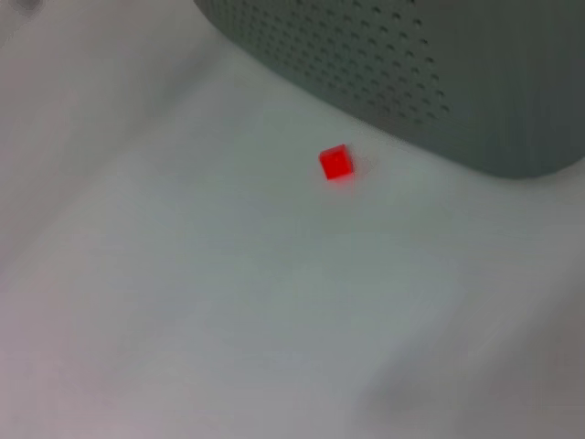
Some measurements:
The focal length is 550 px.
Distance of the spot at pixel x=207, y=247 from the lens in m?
That's 0.349 m.
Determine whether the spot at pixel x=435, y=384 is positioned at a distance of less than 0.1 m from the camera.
no
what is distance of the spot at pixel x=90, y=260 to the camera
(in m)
0.390 m.
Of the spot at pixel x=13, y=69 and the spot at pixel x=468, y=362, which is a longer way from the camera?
The spot at pixel x=13, y=69 is the more distant one.
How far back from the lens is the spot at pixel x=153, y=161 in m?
It's roughly 0.409 m from the lens.
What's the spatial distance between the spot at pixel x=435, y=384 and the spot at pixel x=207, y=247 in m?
Looks like 0.164 m.
